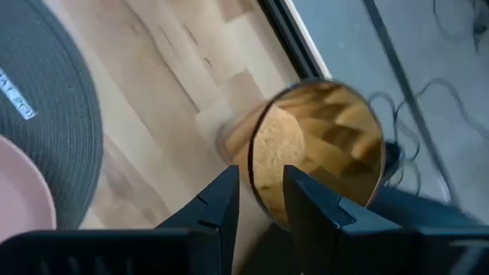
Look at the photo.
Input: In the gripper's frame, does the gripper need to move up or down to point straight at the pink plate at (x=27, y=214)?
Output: down
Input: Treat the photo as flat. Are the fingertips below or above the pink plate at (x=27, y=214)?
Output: above
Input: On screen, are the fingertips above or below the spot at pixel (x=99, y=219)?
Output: above
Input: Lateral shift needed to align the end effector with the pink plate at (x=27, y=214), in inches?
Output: 8.3in to the left
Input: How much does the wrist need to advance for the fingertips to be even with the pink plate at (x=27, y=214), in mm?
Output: 91mm
